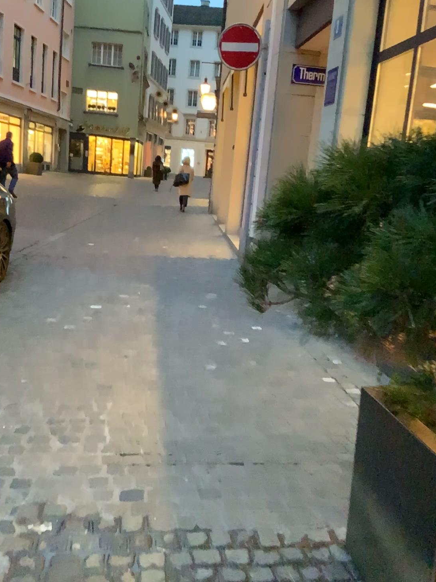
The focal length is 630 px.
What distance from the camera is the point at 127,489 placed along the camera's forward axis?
8.23 feet

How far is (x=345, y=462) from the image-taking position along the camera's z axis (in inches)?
112

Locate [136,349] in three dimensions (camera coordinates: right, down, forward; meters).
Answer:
(-0.57, 0.41, 4.41)

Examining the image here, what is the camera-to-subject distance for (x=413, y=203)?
1578mm

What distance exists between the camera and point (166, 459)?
2790 mm

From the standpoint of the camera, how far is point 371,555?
2017 millimetres

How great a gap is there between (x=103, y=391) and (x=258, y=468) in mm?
1175

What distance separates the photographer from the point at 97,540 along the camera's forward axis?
2168 millimetres

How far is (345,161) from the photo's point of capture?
68.1 inches

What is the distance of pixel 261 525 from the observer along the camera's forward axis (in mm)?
2329

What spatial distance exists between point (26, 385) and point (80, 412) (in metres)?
0.52

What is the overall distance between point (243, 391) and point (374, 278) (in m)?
2.40

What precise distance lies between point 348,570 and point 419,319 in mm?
1116

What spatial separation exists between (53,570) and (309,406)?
6.13ft

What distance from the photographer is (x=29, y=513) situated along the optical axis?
2297mm

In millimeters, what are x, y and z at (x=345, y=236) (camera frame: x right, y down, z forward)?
(336, -145, 1673)

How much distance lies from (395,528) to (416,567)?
0.14 m

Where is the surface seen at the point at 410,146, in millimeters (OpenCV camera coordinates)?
(488, -365, 1604)
